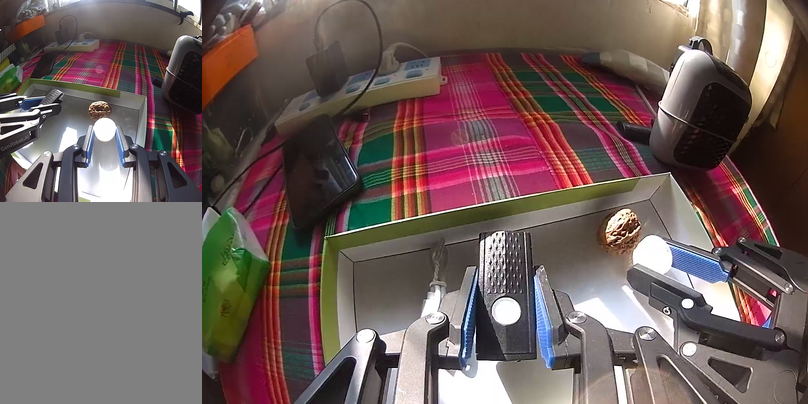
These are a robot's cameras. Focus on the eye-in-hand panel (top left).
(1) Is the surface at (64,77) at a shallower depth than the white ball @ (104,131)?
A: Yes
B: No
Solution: B: No
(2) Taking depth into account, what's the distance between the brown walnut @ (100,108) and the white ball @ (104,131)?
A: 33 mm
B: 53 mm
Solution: A: 33 mm
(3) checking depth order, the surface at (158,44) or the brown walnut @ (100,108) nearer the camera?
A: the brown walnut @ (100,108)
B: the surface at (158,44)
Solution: A: the brown walnut @ (100,108)
